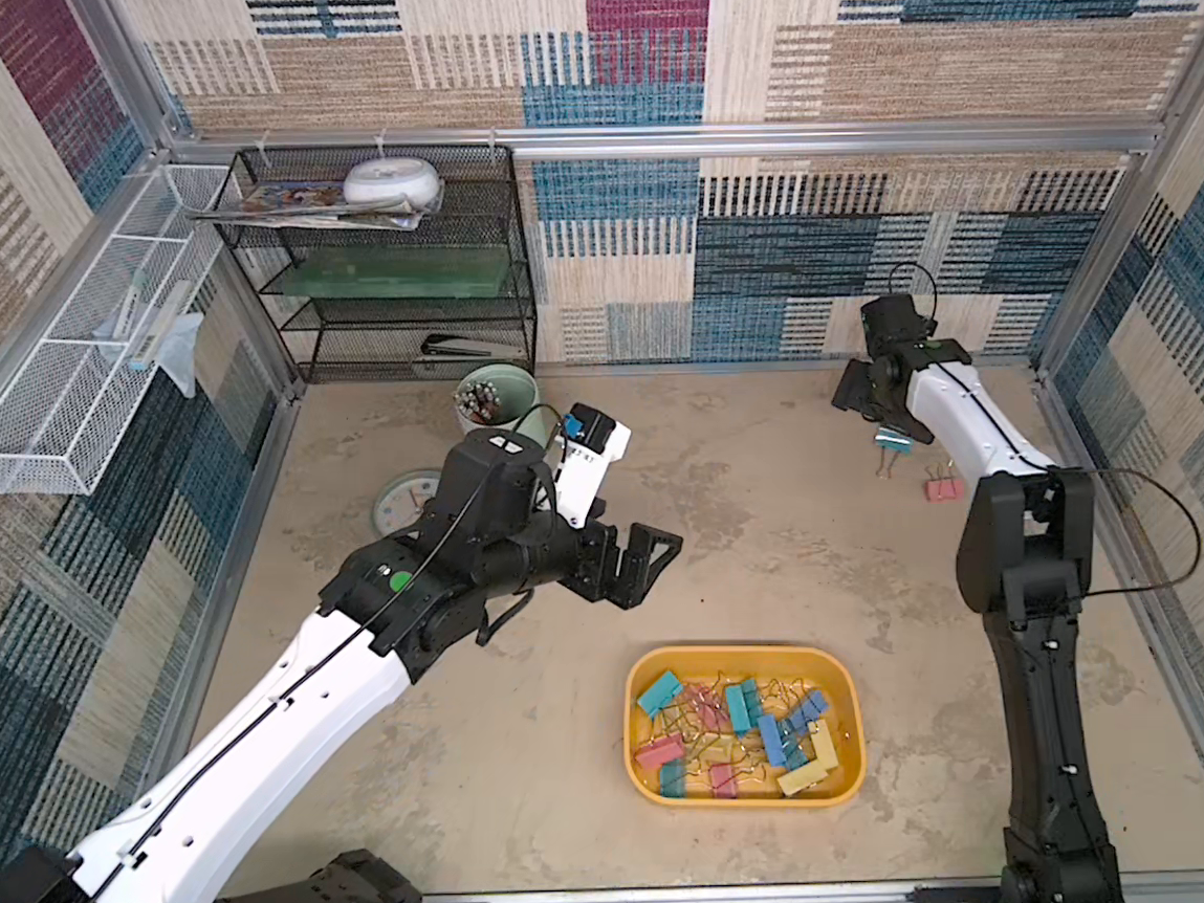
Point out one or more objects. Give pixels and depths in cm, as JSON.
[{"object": "white oval device", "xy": [382, 182], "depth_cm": 90.5}, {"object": "magazines on shelf", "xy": [265, 202], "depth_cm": 92.7}, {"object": "black wire shelf rack", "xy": [374, 262], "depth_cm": 101.1}]
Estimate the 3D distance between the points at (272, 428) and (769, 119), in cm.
85.1
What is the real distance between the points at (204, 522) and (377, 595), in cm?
67.9
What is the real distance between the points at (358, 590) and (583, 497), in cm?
19.1
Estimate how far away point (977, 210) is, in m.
1.069
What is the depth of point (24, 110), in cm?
74.8
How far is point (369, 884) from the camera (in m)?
0.650
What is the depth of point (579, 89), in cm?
92.6
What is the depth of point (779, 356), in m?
1.270
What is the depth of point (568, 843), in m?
0.813
